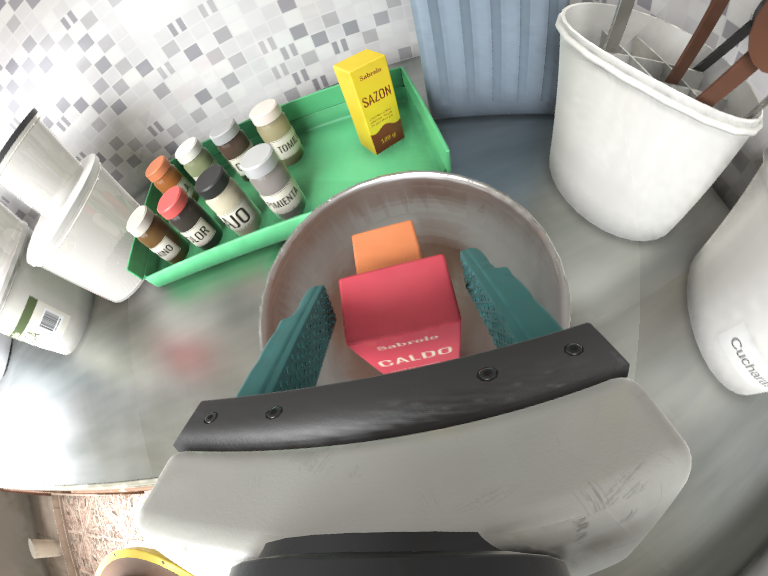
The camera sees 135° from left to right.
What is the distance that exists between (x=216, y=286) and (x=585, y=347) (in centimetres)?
43.3

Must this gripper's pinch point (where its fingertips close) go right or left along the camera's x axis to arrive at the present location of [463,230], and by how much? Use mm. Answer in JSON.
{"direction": "right", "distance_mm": 69}

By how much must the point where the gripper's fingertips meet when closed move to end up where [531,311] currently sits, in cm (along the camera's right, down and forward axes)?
(4.2, 0.9, -8.5)

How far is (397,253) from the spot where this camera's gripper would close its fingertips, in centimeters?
3.4

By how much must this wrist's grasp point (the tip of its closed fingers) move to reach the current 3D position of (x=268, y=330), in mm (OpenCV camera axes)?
(-97, 34, 58)

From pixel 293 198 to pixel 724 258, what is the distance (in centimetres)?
48.4

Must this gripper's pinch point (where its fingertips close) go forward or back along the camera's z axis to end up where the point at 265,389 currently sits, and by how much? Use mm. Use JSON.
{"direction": "back", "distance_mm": 84}

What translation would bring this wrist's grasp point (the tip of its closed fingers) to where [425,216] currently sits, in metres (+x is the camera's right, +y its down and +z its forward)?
(0.034, -0.069, 0.125)

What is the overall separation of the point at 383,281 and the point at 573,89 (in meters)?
0.26

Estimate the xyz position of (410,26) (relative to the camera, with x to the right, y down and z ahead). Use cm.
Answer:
(5.1, -49.9, 48.2)

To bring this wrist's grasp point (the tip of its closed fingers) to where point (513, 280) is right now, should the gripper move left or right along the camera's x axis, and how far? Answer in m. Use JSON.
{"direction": "right", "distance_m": 0.046}

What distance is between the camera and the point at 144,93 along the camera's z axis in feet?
1.33

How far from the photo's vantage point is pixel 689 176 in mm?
187

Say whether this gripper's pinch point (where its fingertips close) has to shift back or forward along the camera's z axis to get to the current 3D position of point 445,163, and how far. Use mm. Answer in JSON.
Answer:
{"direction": "forward", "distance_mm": 155}

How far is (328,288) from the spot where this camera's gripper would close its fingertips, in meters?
0.15

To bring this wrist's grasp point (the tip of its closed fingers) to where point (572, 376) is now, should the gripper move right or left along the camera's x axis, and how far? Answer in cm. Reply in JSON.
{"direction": "right", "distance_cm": 3.1}

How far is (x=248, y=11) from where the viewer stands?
0.37 meters

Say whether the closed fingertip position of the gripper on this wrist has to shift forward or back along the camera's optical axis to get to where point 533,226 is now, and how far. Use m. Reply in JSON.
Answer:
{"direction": "forward", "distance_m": 0.042}

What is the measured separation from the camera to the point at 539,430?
4.7 cm

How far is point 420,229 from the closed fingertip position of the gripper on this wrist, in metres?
0.15
